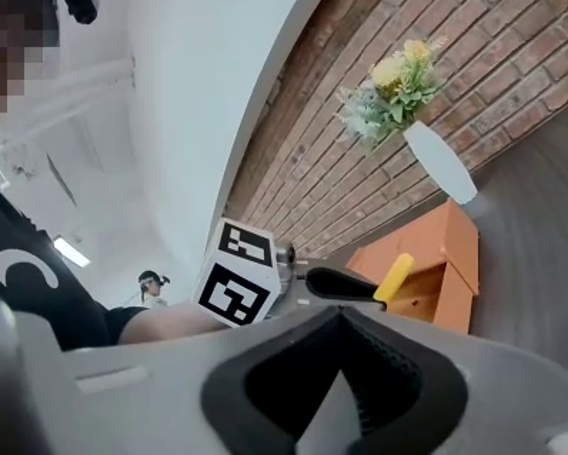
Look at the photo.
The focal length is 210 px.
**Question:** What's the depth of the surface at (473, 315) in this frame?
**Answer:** around 17.8 cm

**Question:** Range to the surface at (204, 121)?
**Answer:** around 99.2 cm

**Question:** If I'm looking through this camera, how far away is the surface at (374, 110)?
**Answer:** around 37.2 cm

